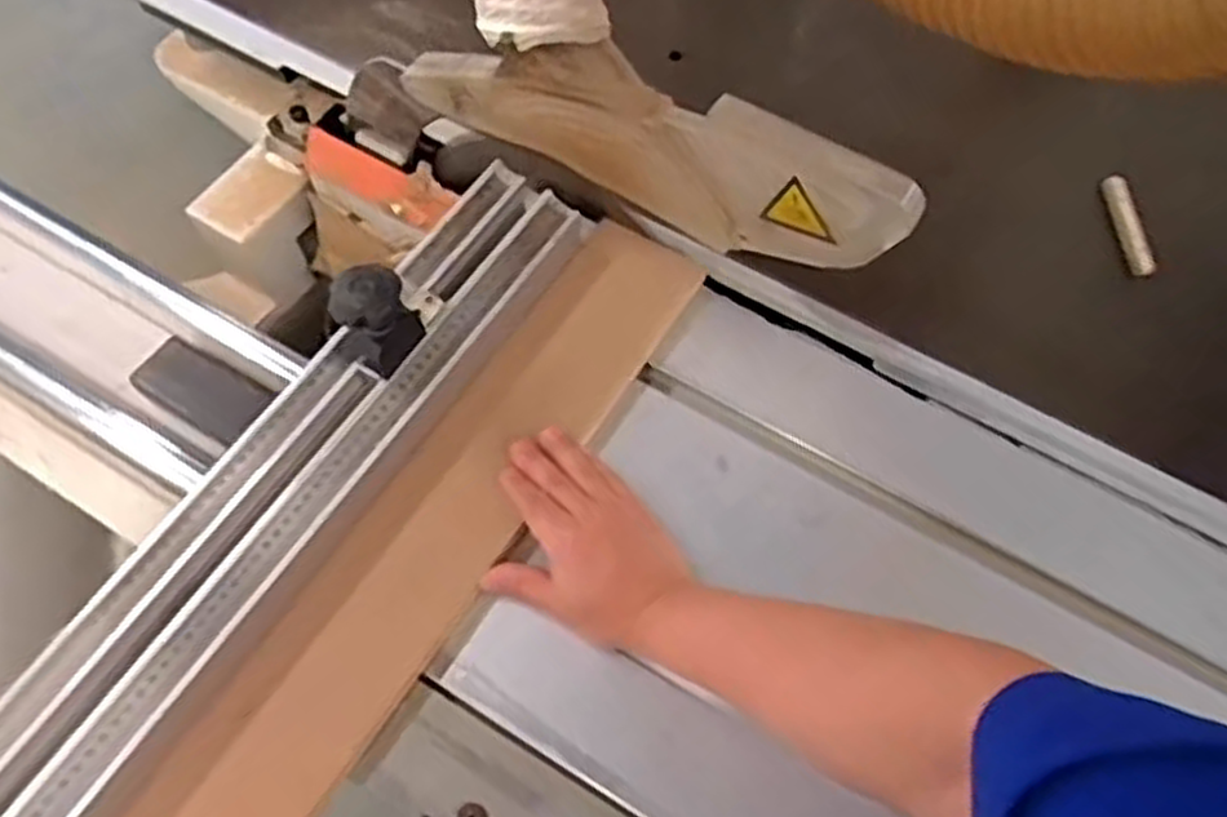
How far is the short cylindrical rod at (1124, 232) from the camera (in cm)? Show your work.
Opposite edges: (1109, 176), (1146, 278)
True size ≈ 9.4 cm
Size in the image = √((1146 - 1109)² + (278 - 176)²) = 109 px
Focal length ≈ 960 px
Distance = focal length · true size / size in the image = 960 · 9.4 / 109 = 82.8 cm
